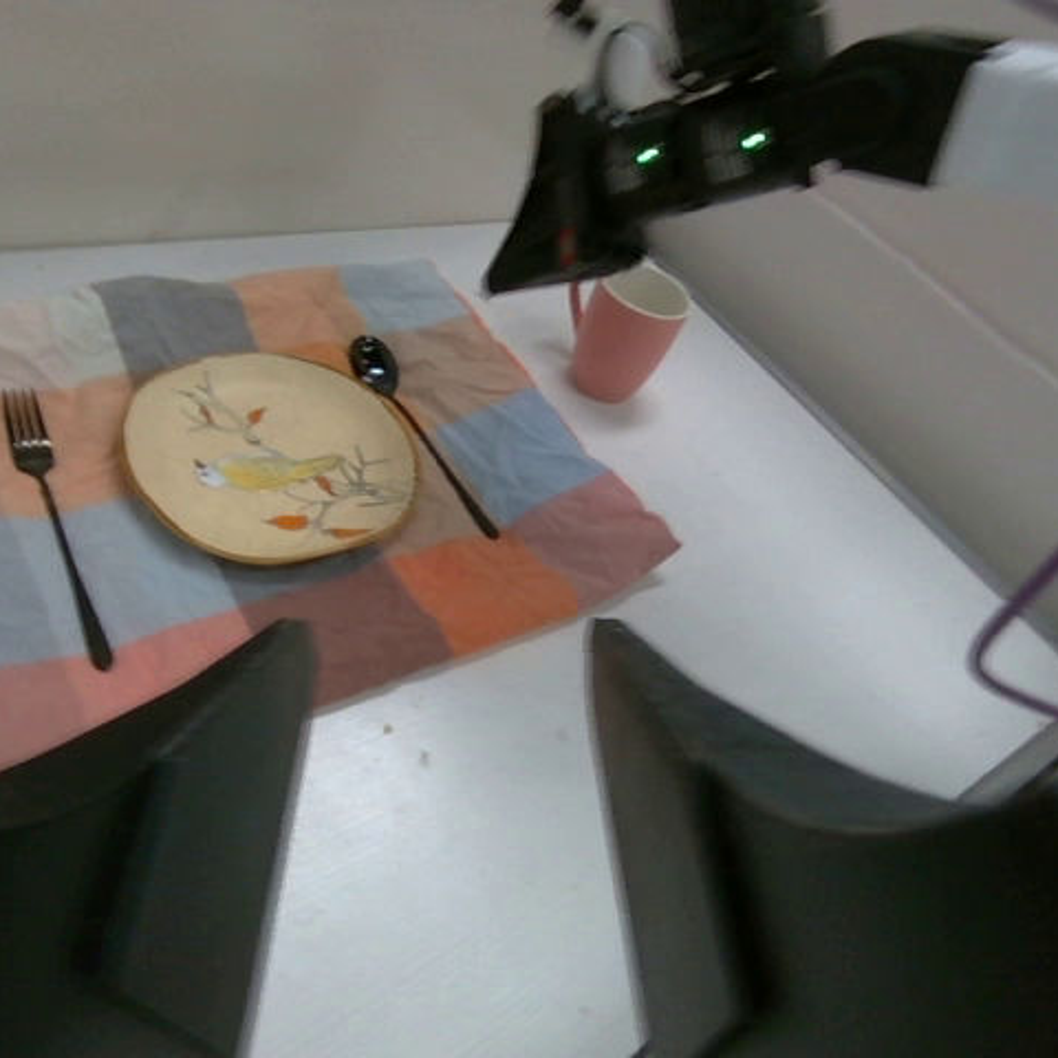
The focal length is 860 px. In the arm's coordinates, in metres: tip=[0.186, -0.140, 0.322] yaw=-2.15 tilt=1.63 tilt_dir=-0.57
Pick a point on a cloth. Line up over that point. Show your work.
Cloth: at (406, 605)
Going straight down, the gripper lands at: (266, 1055)
Gap right in the image ~ 0.047 m
Gap up in the image ~ 0.253 m
Image right, in the arm's axes = (cos(yaw), sin(yaw)) = (cos(-2.15), sin(-2.15)) = (-0.547, -0.837)
Image up, in the arm's axes = (-sin(yaw), cos(yaw)) = (0.837, -0.547)
Move = gap right * image right + gap up * image up = 0.047 * (-0.547, -0.837) + 0.253 * (0.837, -0.547) = (0.186, -0.178) m
Goal = tip + move = (0.186, -0.140) + (0.186, -0.178) = (0.372, -0.318) m
Distance to move = sqrt(0.186**2 + (-0.178)**2) = 0.257 m
Lined up already (within 0.02 m)? 0.257 >= 0.02, so no
